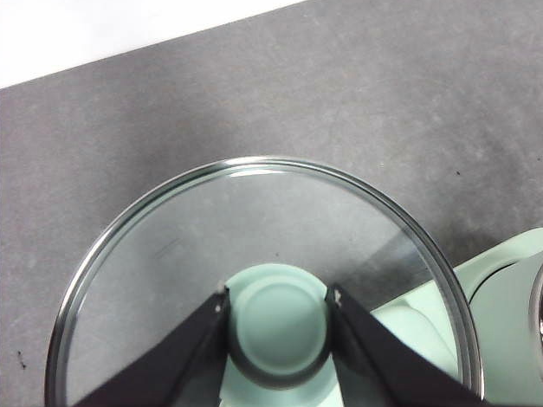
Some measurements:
Question: What depth would a depth sensor at the camera report for point (154,9) (cm)? Roughly is fine. Number only.
Answer: 45

Question: What's the camera depth reading for point (483,235) (cm)? Roughly is fine. Number only.
Answer: 41

Question: Judging from the image, how far is point (385,24) from point (381,177) (cm)? Roughly is fine. Number only.
Answer: 22

